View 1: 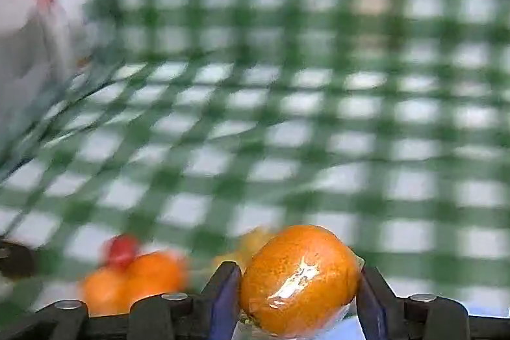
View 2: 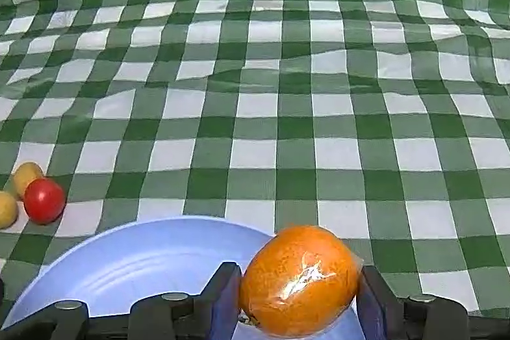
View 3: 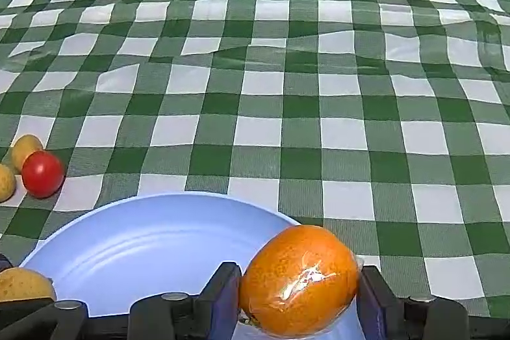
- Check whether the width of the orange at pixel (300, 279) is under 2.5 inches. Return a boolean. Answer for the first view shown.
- true
